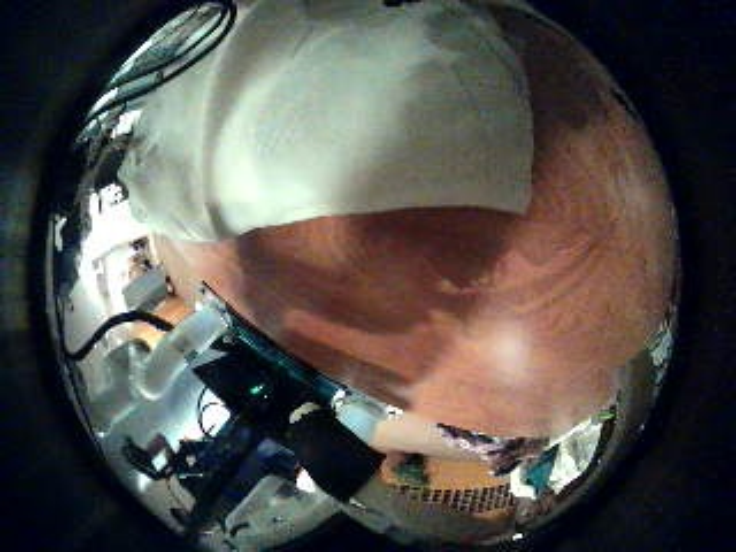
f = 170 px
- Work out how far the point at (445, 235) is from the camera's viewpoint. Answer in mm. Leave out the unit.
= 91
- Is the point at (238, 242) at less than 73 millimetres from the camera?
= No
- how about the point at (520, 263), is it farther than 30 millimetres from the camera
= Yes
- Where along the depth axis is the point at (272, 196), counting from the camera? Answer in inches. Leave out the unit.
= 3.5
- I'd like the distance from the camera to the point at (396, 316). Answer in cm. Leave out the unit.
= 12.7
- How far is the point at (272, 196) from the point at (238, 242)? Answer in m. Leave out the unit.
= 0.104
